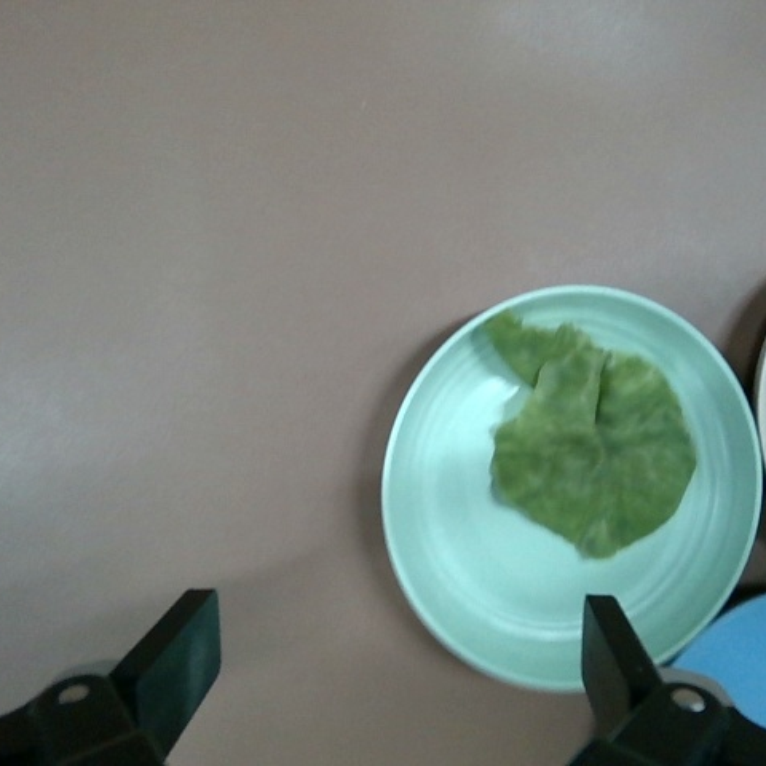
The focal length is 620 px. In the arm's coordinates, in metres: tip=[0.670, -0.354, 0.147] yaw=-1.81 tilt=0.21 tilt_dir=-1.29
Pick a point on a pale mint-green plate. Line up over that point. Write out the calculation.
Pale mint-green plate: pixel (497, 586)
Where the gripper would land: (366, 519)
Gap right in the image ≈ 0.064 m
Gap up in the image ≈ -0.035 m
Image right, in the arm's axes = (cos(yaw), sin(yaw)) = (cos(-1.81), sin(-1.81)) = (-0.237, -0.972)
Image up, in the arm's axes = (-sin(yaw), cos(yaw)) = (0.972, -0.237)
Move = gap right × image right + gap up × image up = 0.064 × (-0.237, -0.972) + (-0.035) × (0.972, -0.237) = (-0.049, -0.054) m
Target = tip + move = (0.670, -0.354) + (-0.049, -0.054) = (0.621, -0.408) m
Length of the move = √((-0.049)² + (-0.054)²) = 0.073 m
Lined up before moving (within 0.02 m)? 0.073 ≥ 0.02, so no
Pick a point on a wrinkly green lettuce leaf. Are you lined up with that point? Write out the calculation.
Wrinkly green lettuce leaf: pixel (592, 458)
Where the gripper would land: (366, 519)
Gap right in the image ≈ 0.111 m
Gap up in the image ≈ 0.028 m
Image right, in the arm's axes = (cos(yaw), sin(yaw)) = (cos(-1.81), sin(-1.81)) = (-0.237, -0.972)
Image up, in the arm's axes = (-sin(yaw), cos(yaw)) = (0.972, -0.237)
Move = gap right × image right + gap up × image up = 0.111 × (-0.237, -0.972) + 0.028 × (0.972, -0.237) = (0.001, -0.115) m
Target = tip + move = (0.670, -0.354) + (0.001, -0.115) = (0.671, -0.469) m
Length of the move = √(0.001² + (-0.115)²) = 0.115 m
Lined up (within 0.02 m)? 0.115 ≥ 0.02, so no
